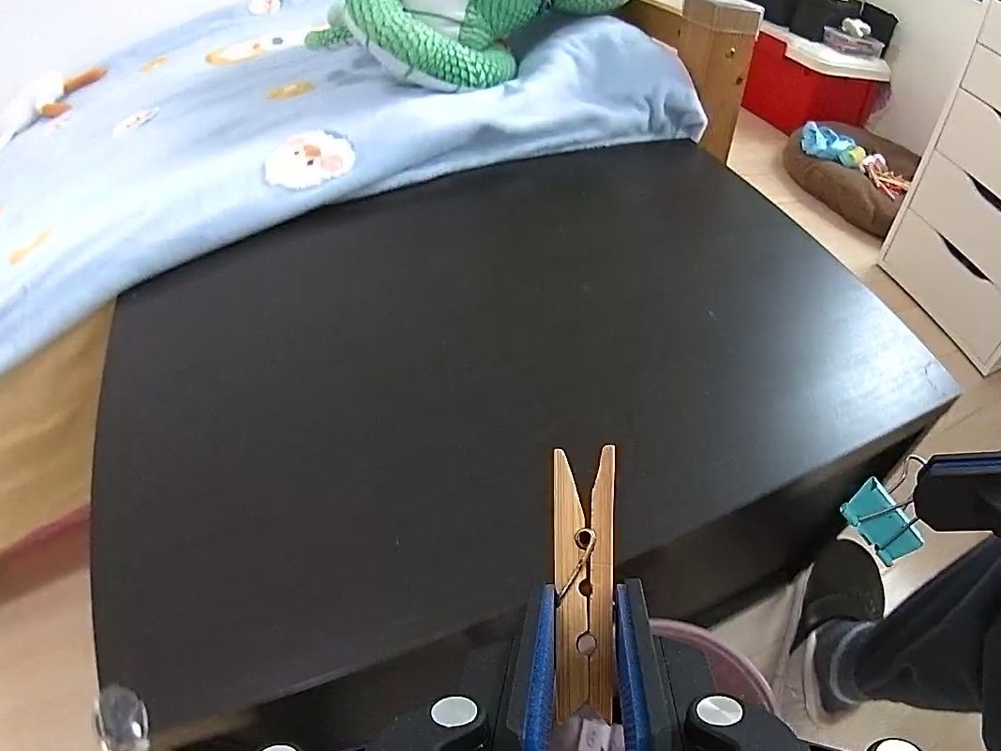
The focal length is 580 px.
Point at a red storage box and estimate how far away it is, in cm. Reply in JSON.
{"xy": [800, 81], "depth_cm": 127.7}
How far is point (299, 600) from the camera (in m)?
0.250
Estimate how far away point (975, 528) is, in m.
0.129
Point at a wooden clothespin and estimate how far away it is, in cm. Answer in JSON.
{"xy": [581, 546], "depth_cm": 12.1}
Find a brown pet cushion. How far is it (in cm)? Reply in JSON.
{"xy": [847, 190], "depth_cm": 115.0}
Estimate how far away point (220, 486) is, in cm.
28.0
